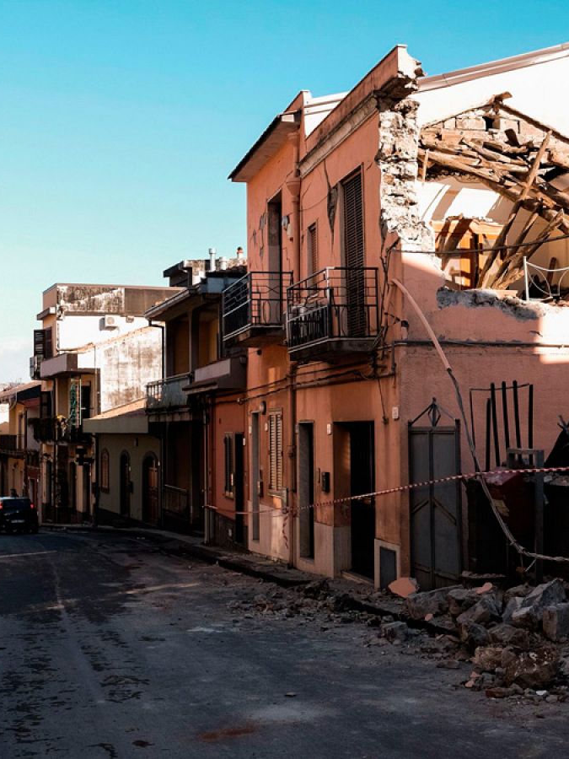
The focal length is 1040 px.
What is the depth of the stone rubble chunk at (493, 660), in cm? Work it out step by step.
Endpoints: (472, 658), (515, 658)
Actual size ≈ 35.9 cm
Apparent size = 515 − 472 = 43 px
Depth = focal length × actual size ÷ apparent size = 1040 × 35.9 ÷ 43 = 868.3 cm
